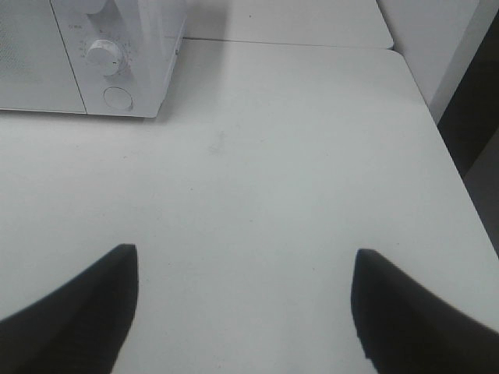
How far forward is the microwave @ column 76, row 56, measured from the fingertips along where the gripper points? Use centimetres. A rough figure will do.
38 centimeters
Does the end effector have to travel left to line up with the microwave?
Yes
What distance along the pointing axis separates the jaws from the round button @ column 117, row 97? Use centimetres. A rough figure will do.
40 centimeters
Looking at this frame, should the TCP go left to align with the round button @ column 117, row 97?
Yes
What's the end-effector-frame vertical offset between the gripper's line and the microwave? Use centimetres. A rough figure will do.
3 centimeters up
